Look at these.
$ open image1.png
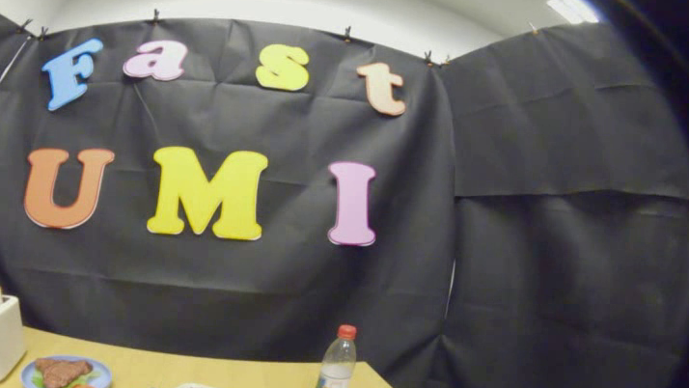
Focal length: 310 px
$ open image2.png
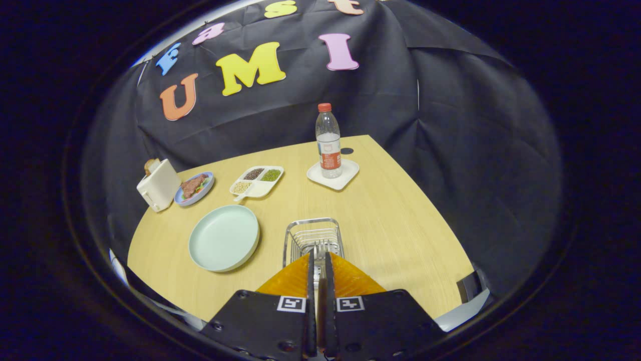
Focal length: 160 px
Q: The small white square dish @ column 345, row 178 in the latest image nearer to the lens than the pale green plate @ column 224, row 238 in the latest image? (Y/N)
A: N
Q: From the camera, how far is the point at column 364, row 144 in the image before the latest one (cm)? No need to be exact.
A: I'd estimate 112 cm.
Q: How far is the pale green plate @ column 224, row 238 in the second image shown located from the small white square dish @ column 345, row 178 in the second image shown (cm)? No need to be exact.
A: About 37 cm apart.
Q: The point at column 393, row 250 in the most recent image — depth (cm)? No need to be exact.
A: The camera is 25 cm from the point at column 393, row 250 in the most recent image.
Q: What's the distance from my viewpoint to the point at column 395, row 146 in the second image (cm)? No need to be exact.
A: About 88 cm from the camera.
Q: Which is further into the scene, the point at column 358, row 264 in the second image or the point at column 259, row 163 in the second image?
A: The point at column 259, row 163 in the second image, I'd say.
